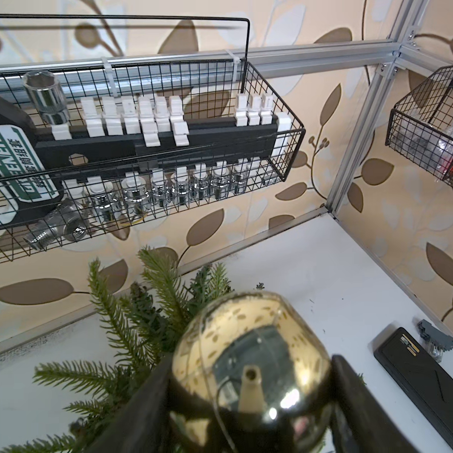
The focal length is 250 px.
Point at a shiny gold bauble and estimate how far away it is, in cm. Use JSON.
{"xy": [249, 400], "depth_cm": 6.7}
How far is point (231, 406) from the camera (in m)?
0.067
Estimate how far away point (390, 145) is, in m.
0.459
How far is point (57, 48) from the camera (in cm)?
27.9
